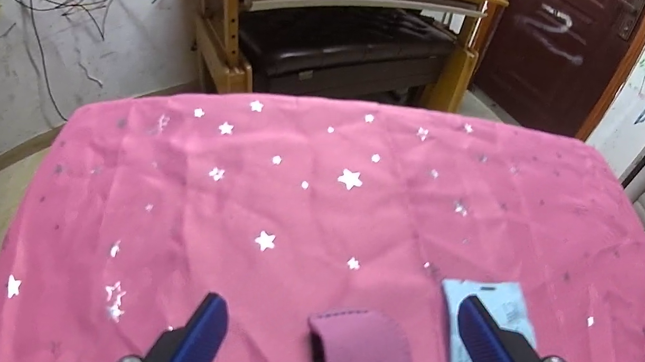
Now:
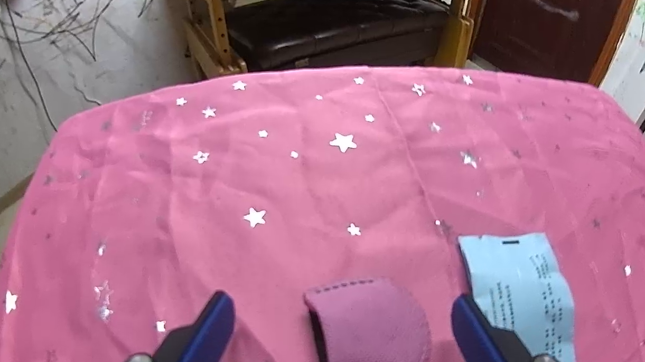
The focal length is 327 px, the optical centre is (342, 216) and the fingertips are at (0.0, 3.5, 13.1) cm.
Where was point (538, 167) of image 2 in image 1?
[521, 220]
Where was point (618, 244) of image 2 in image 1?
[584, 297]
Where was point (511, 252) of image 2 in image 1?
[487, 297]
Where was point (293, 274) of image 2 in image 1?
[297, 297]
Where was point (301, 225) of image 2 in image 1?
[306, 253]
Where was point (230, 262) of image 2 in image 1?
[240, 279]
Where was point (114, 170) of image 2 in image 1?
[128, 172]
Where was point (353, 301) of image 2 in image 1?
[349, 328]
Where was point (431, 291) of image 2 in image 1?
[415, 324]
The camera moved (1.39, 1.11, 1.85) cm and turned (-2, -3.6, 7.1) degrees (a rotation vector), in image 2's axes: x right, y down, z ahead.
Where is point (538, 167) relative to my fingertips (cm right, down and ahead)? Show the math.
Match in image 1: (521, 220)
Lens distortion: too large to triangulate
Estimated depth ~ 18.8 cm
Right of the camera ~ 13.0 cm
Down from the camera ~ -3.3 cm
Offset = (right, down, depth) - fingertips = (13.0, -3.3, 18.8) - (0.0, 3.5, 13.1) = (13.0, -6.8, 5.7) cm
Would closing now pinch that exact spot? no
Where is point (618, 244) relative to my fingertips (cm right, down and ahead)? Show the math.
Match in image 1: (584, 297)
Lens distortion: too large to triangulate
Estimated depth ~ 15.5 cm
Right of the camera ~ 17.9 cm
Down from the camera ~ 1.8 cm
Offset = (right, down, depth) - fingertips = (17.9, 1.8, 15.5) - (0.0, 3.5, 13.1) = (17.9, -1.7, 2.4) cm
Would closing now pinch that exact spot? no
